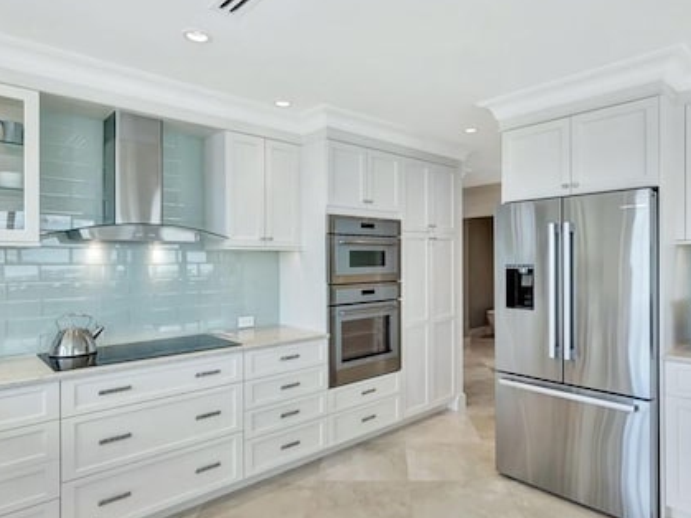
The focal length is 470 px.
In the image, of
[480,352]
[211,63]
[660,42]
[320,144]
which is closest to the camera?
[660,42]

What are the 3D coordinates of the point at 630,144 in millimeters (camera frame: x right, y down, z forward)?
(1625, -649, 2580)

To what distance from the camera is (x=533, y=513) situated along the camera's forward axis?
263cm

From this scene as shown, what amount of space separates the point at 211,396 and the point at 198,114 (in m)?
1.82

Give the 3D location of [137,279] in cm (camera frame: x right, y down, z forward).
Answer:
(-136, 14, 322)

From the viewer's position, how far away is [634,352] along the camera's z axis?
8.08ft

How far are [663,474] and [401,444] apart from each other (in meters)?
1.86

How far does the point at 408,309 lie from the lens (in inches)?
159

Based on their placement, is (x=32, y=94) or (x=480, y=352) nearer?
(x=32, y=94)

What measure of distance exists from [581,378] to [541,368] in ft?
0.81

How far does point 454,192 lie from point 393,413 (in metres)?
2.13

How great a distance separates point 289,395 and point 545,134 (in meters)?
2.42

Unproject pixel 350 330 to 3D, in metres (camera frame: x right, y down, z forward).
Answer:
(0.05, 0.56, 3.63)

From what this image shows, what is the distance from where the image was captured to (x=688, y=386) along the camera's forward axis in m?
2.37

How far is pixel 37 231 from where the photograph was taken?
104 inches

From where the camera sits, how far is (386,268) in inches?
152

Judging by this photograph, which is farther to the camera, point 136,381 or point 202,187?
point 202,187

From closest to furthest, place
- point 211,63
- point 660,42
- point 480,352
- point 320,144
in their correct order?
point 660,42, point 211,63, point 320,144, point 480,352

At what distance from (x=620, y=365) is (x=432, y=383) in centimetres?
196

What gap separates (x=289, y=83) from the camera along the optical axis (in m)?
2.99

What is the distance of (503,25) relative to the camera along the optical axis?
7.17 feet

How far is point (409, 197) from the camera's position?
13.3 ft

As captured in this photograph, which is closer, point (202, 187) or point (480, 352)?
point (202, 187)
